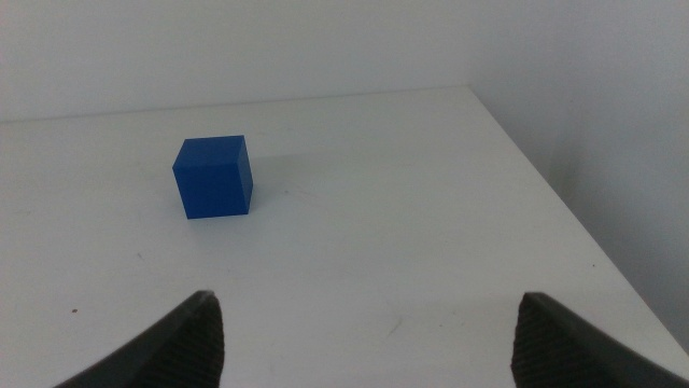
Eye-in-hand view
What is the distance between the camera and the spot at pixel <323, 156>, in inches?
19.5 inches.
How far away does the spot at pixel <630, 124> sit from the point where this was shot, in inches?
20.7 inches.
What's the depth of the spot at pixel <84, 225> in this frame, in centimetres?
41.3 centimetres.
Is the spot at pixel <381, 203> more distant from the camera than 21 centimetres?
Yes.
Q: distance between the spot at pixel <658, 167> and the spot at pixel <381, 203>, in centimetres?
29.2 centimetres.
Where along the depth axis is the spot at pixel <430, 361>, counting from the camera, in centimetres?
27.8 centimetres.
